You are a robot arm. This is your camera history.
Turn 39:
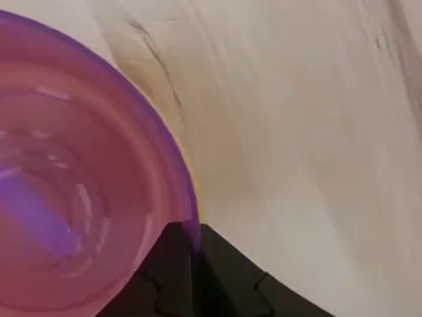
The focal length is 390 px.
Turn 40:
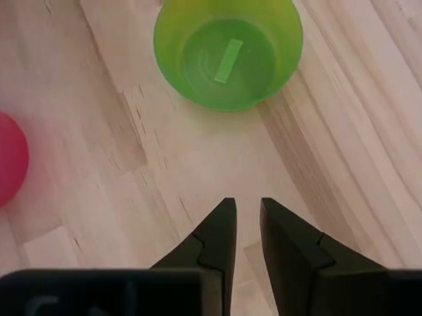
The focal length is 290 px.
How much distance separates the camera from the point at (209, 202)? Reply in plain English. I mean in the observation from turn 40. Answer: About 25.8 cm from the camera.
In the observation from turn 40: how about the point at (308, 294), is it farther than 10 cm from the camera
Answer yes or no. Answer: No.
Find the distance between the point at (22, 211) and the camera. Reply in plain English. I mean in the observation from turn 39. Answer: Close to 12.8 cm.
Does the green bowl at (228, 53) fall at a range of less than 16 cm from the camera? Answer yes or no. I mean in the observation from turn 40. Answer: No.
